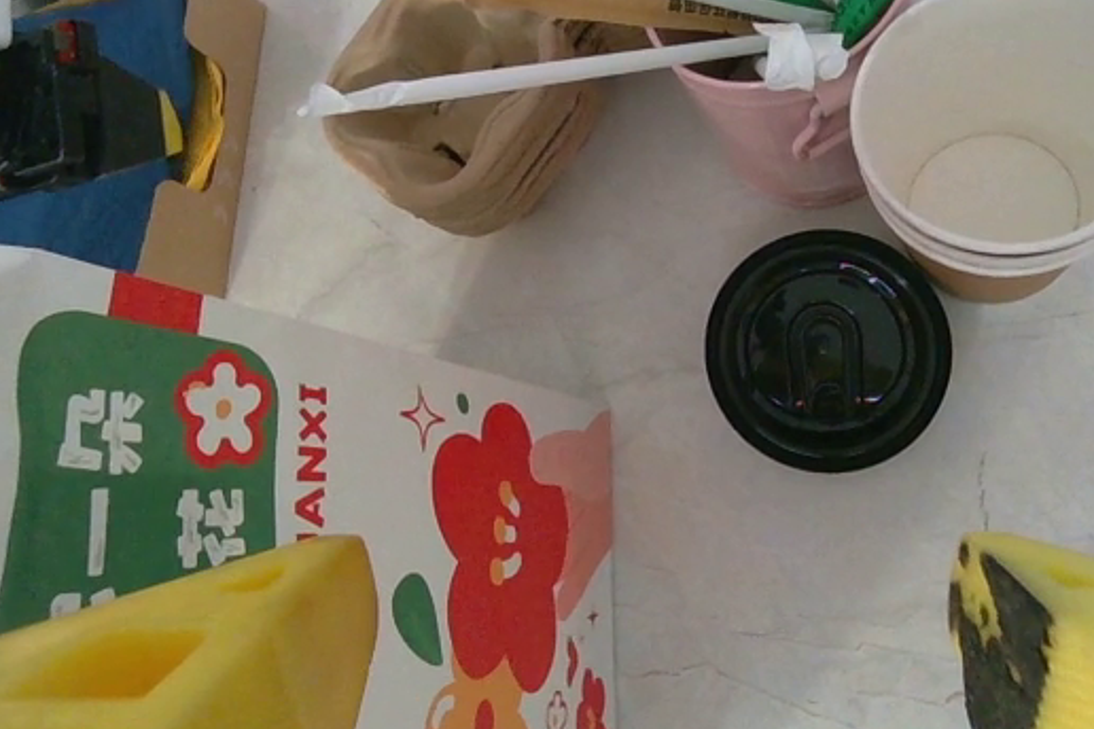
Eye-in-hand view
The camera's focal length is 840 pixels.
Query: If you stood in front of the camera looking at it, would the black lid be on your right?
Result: no
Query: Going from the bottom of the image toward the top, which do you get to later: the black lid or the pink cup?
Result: the pink cup
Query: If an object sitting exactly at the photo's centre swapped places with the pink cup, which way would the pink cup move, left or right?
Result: left
